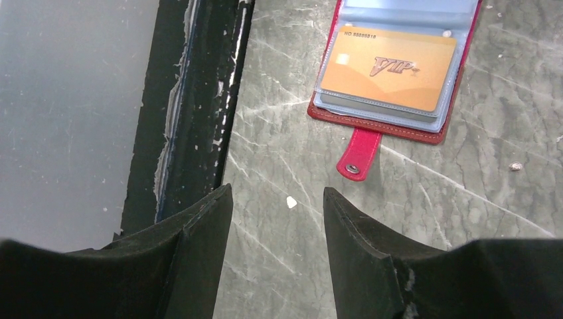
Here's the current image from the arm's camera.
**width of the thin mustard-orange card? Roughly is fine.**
5cm

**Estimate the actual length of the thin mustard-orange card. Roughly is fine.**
9cm

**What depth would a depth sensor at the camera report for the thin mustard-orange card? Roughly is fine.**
21cm

